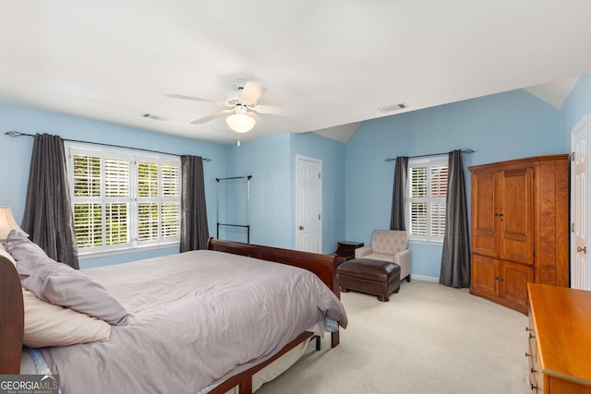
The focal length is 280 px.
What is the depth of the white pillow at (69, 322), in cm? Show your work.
Edge pixels: (23, 303), (109, 337)
True span ≈ 40.5 cm
Span in the image = √((109 - 23)² + (337 - 303)²) = 92 px
Distance = focal length · true span / span in the image = 280 · 40.5 / 92 = 123.3 cm
